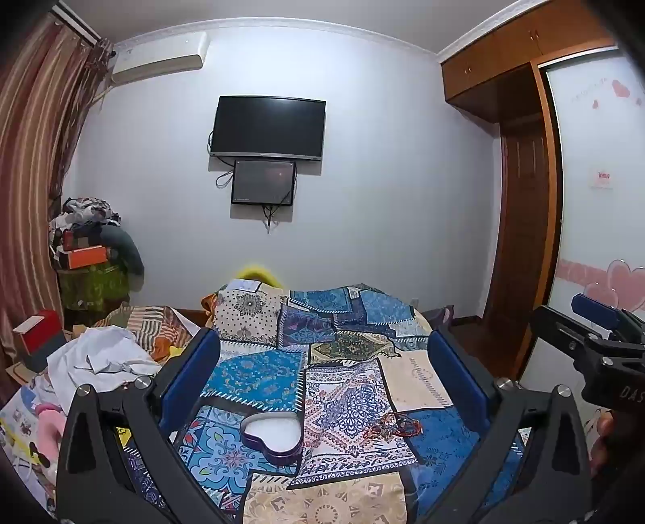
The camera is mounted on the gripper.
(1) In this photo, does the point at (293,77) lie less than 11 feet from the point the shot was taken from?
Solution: Yep
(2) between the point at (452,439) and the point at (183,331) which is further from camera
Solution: The point at (183,331)
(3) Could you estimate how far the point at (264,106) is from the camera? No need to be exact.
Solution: About 4 feet
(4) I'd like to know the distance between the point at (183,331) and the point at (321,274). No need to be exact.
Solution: About 3 feet
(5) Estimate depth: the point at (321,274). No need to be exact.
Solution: About 6 feet
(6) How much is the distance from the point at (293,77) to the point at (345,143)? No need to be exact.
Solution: About 2 feet
